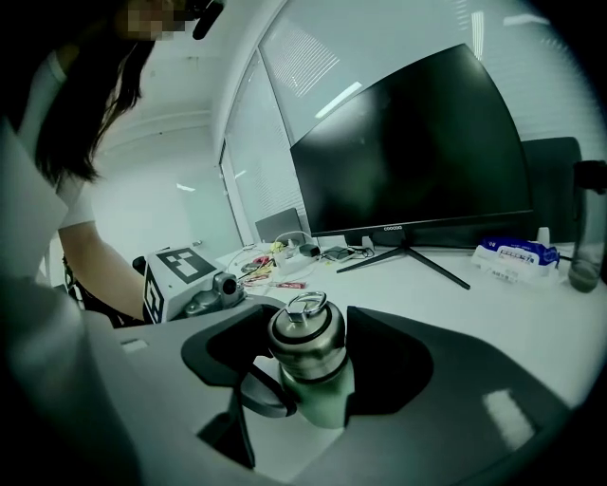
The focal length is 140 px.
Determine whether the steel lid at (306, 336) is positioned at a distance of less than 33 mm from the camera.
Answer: no
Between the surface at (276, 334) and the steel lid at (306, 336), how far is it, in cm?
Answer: 2.0 cm
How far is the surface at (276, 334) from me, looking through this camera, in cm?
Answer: 7.6 cm
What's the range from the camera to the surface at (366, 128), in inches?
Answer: 11.1 in
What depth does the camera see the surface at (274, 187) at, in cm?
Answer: 99.0 cm
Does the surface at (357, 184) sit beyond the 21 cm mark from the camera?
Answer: yes
